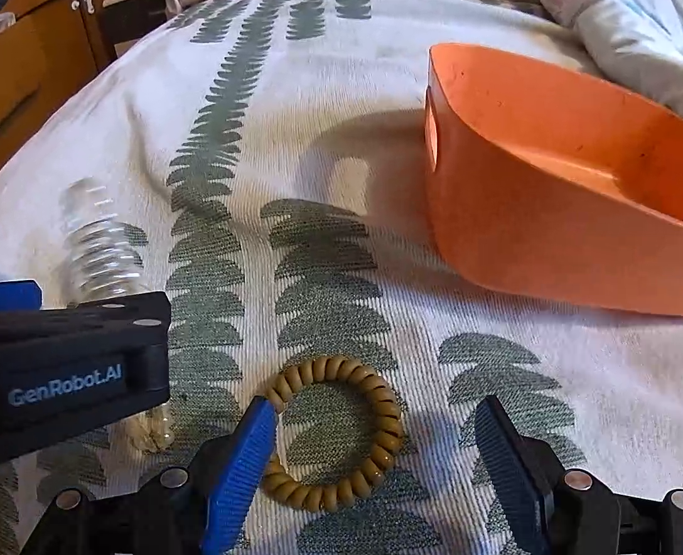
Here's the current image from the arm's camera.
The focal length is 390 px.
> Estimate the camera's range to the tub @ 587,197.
Estimated at 9.9 centimeters.
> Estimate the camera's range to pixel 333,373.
Estimated at 14.0 centimeters.
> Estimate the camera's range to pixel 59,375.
Estimated at 6.7 centimeters.
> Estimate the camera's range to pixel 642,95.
Estimated at 29.7 centimeters.
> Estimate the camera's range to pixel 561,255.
Estimated at 12.4 centimeters.
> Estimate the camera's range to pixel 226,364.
Estimated at 15.8 centimeters.
